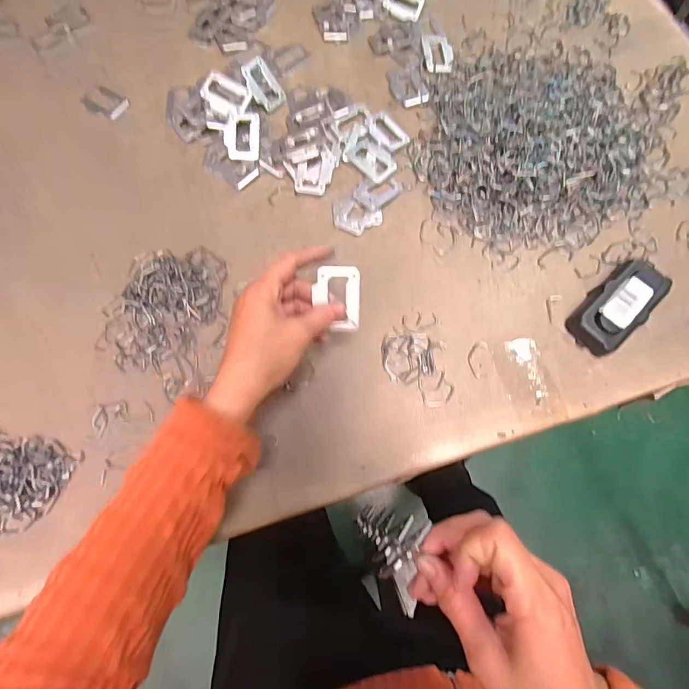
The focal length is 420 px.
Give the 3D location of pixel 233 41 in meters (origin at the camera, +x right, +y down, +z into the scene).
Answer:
(-0.142, -0.389, 0.542)

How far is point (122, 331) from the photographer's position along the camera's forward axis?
0.413 metres

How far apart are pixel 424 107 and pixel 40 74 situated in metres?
0.479

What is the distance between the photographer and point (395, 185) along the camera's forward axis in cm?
46.7

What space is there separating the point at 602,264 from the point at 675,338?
0.098 metres

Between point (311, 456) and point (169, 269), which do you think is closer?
point (311, 456)

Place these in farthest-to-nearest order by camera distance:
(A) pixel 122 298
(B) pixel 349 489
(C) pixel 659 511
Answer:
(C) pixel 659 511
(A) pixel 122 298
(B) pixel 349 489

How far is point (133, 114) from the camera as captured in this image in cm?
50.5

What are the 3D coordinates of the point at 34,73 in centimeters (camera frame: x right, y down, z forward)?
(-38.7, -33.9, 52.7)

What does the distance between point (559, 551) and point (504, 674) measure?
3.570ft

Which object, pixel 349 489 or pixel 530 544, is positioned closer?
pixel 349 489

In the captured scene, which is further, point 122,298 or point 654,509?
point 654,509

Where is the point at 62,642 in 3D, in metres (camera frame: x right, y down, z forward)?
(-0.149, 0.157, 0.222)

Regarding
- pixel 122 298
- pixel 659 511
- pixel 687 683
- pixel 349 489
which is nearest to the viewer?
pixel 349 489

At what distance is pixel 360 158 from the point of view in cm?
47.1

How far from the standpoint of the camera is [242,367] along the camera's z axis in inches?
11.18

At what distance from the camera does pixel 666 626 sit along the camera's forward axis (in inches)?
41.88

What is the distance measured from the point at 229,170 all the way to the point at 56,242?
0.199 metres

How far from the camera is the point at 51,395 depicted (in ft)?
1.294

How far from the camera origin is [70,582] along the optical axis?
0.770ft

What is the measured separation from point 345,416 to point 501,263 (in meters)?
0.227

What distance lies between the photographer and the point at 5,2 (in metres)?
0.577

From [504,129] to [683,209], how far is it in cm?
21.3
